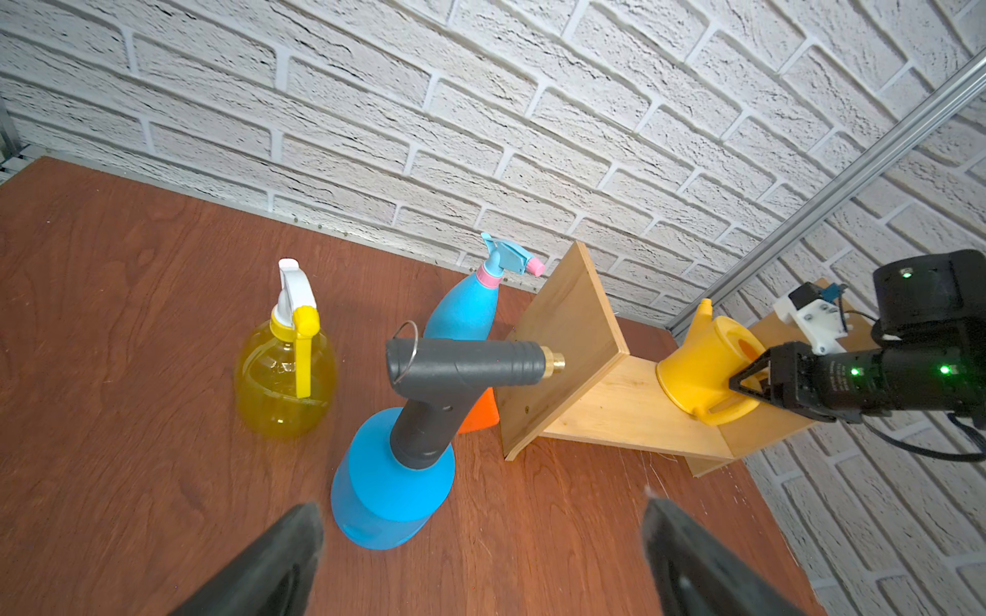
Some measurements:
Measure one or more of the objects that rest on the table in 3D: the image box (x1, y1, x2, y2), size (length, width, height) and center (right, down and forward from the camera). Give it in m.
yellow spray bottle: [234, 259, 337, 438]; [0.077, 0.059, 0.192]; [-0.176, 0.046, 0.292] m

